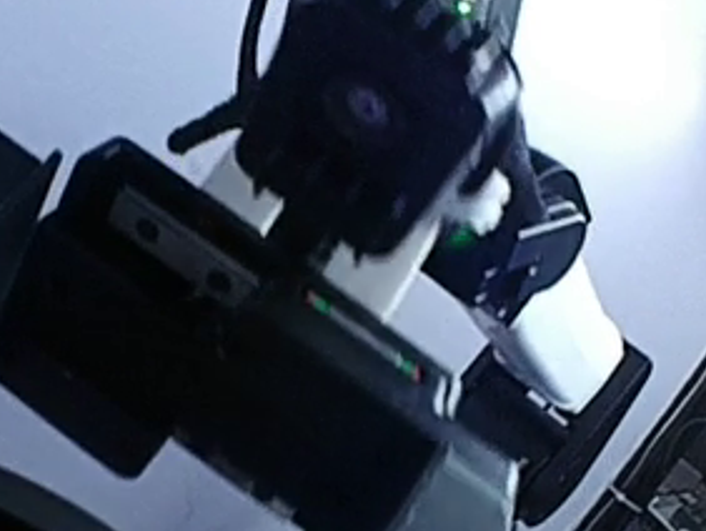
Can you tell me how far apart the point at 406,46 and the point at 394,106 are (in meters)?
0.01

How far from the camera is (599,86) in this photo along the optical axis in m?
0.73

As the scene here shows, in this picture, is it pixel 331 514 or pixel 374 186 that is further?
pixel 331 514

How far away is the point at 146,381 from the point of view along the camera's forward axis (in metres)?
0.19

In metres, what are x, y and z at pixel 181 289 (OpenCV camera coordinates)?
(-0.037, 0.005, 0.185)

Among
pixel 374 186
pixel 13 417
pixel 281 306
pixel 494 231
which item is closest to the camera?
pixel 374 186

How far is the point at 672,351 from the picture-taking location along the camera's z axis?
77.8cm

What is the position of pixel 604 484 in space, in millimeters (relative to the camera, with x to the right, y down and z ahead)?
(249, 209, 800)

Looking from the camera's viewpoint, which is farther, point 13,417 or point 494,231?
point 13,417

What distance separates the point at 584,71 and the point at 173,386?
0.61 m

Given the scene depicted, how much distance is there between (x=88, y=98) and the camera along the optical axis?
68.5 cm

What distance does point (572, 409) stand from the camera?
0.48m

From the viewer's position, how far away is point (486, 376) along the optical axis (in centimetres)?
51.7

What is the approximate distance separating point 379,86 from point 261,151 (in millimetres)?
31

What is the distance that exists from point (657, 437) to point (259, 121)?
2.422 ft

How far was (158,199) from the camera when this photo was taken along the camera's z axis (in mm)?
183

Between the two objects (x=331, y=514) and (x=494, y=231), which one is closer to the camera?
(x=331, y=514)

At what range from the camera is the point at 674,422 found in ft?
2.57

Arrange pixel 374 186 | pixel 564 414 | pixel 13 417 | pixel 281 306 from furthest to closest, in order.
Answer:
1. pixel 13 417
2. pixel 564 414
3. pixel 281 306
4. pixel 374 186

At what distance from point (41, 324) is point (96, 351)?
15mm

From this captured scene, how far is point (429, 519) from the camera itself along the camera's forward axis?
157 millimetres

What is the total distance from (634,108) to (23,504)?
0.74m

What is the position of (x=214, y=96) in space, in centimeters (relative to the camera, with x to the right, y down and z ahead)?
(-11.4, -14.1, 69.9)
